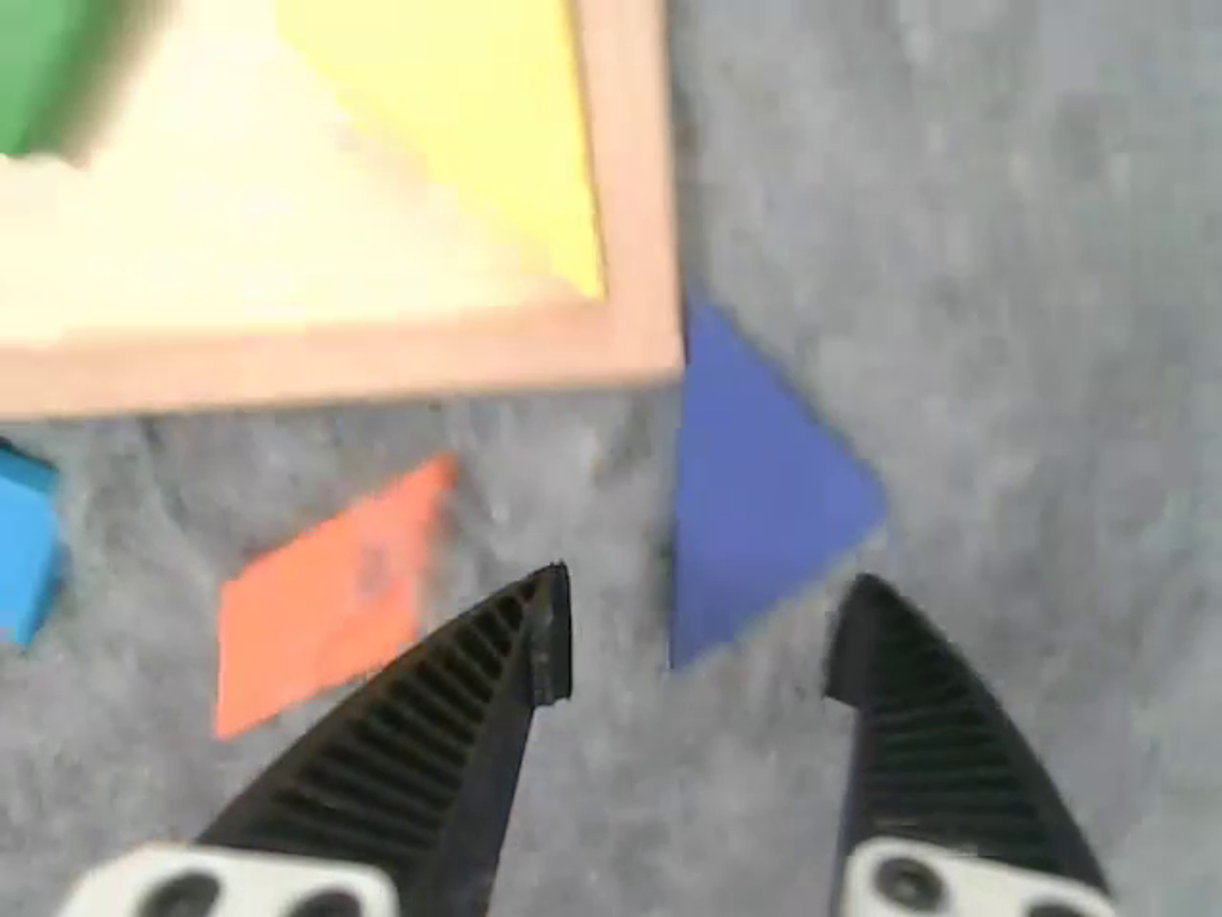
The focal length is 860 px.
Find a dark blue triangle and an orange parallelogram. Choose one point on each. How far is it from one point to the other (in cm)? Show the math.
Dark blue triangle: pixel (753, 488), depth ≈ 14.3 cm
Orange parallelogram: pixel (335, 593), depth ≈ 14.5 cm
Gap in the image plane ≈ 7.2 cm
Depth gap = 14.5 - 14.3 = 0.2 cm
Straight-line distance = sqrt(gap in the image plane^2 + depth gap^2) = sqrt(7.2^2 + 0.2^2) = 7.2 cm
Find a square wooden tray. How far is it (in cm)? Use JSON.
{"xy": [382, 354], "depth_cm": 13.3}
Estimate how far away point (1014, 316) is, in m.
0.13
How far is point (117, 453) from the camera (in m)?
0.14
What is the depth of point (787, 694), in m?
0.17
